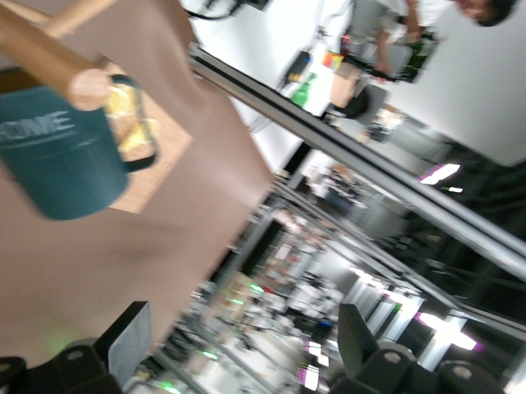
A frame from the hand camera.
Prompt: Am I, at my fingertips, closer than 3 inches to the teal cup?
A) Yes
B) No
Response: B

